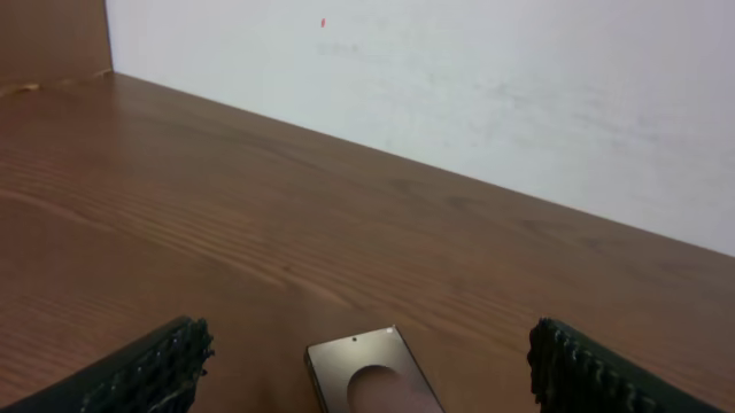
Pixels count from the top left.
range the surface at 533,107 to the surface at 401,148 (metres) = 0.21
nearer the camera, the surface at 392,215 or the surface at 401,148 = surface at 392,215
front-most of the surface at 365,277, the surface at 533,107 = surface at 365,277
farther object (the surface at 527,336 | the surface at 487,176) = surface at 487,176
camera-to-surface at 515,101 distance (metres) = 0.55
